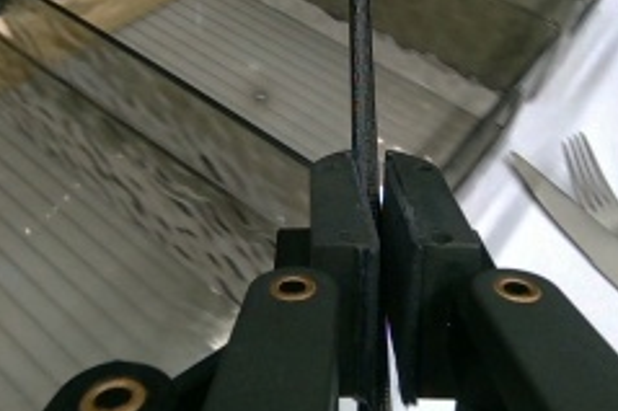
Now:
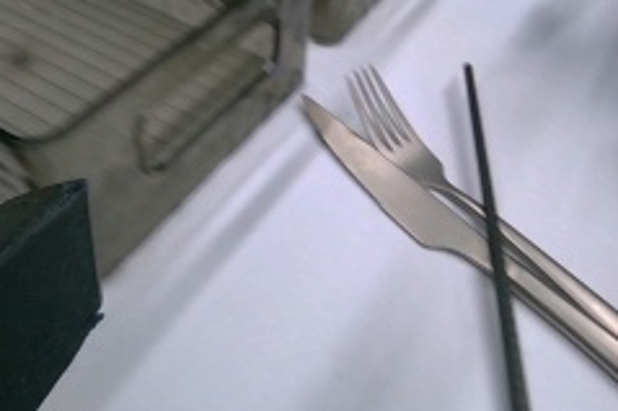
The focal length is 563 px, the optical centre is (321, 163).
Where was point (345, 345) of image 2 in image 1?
hidden
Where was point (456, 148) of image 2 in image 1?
out of view
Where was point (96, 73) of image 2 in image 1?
[326, 115]
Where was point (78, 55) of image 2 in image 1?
[307, 96]
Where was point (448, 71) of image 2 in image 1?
out of view
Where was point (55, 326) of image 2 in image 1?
on the gripper
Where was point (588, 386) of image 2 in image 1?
out of view
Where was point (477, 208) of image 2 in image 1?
out of view
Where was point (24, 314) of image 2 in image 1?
on the gripper
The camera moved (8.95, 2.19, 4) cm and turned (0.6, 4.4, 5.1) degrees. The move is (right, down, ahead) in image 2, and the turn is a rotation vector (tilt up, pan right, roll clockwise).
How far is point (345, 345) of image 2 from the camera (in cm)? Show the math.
In image 1: hidden, so can't triangulate
Depth: about 20.0 cm
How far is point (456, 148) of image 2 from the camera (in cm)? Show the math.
In image 1: out of view, so can't triangulate
Depth: about 27.0 cm
